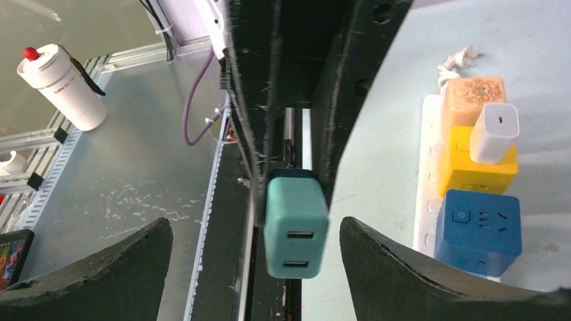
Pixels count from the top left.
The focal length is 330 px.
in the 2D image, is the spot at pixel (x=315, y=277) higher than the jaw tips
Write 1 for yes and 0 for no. 0.
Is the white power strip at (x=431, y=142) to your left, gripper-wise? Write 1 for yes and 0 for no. 0
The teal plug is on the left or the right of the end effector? Right.
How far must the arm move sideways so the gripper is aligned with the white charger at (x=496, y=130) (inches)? Right 8.6 inches.
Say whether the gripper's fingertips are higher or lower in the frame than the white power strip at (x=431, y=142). Lower.
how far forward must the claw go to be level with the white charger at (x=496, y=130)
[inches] 5.6 inches.
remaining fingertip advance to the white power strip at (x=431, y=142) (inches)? 9.9 inches.
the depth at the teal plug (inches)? 5.7 inches.
